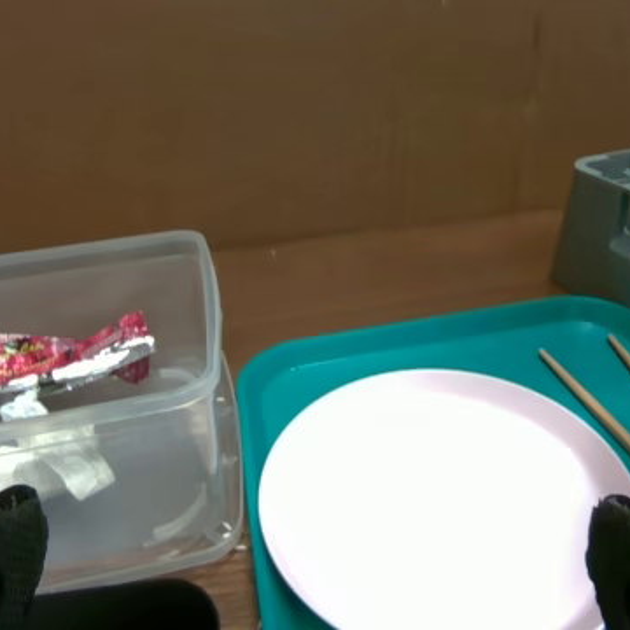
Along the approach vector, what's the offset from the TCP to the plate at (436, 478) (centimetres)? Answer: 17.0 centimetres.
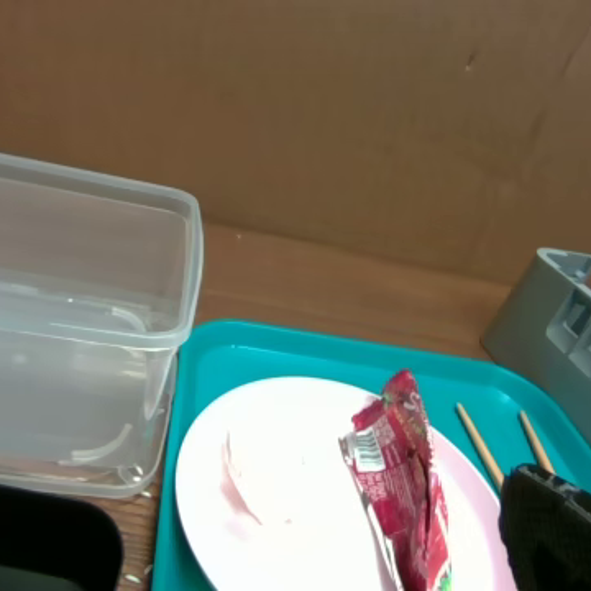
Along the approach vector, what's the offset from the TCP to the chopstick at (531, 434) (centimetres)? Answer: 24.1 centimetres.
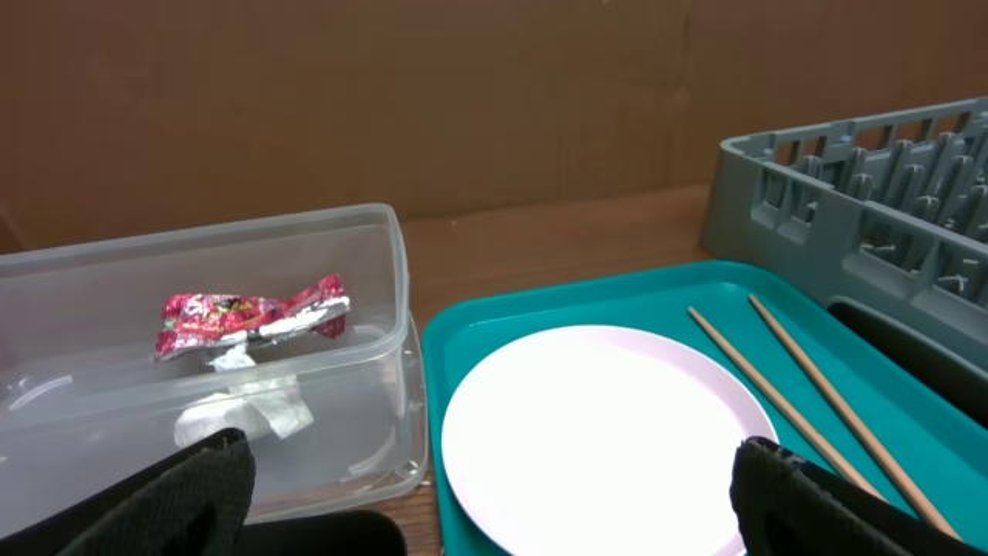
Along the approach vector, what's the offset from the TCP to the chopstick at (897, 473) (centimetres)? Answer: 12.2 centimetres.
